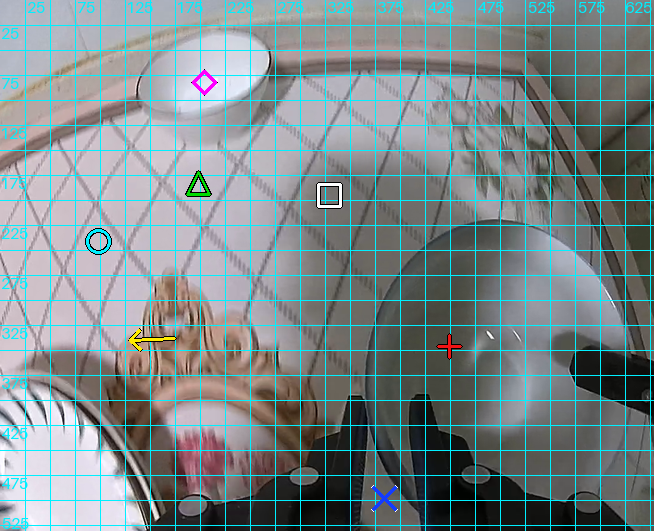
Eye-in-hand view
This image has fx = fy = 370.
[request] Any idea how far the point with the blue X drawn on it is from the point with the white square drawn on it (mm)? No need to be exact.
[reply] I get 234 millimetres.
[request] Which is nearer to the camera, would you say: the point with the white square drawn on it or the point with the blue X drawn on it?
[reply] The point with the blue X drawn on it is closer.
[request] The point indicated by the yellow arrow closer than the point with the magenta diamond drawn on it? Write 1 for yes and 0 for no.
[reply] 1
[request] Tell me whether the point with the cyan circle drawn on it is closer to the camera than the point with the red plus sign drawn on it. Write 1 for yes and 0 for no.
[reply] 0
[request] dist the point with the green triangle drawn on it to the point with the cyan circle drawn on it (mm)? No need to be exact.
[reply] Roughly 98 millimetres in a straight line.
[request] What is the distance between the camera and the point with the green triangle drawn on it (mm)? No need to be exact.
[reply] The camera is 287 millimetres from the point with the green triangle drawn on it.
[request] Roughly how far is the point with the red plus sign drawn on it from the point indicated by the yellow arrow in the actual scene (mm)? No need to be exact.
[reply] Close to 221 millimetres.
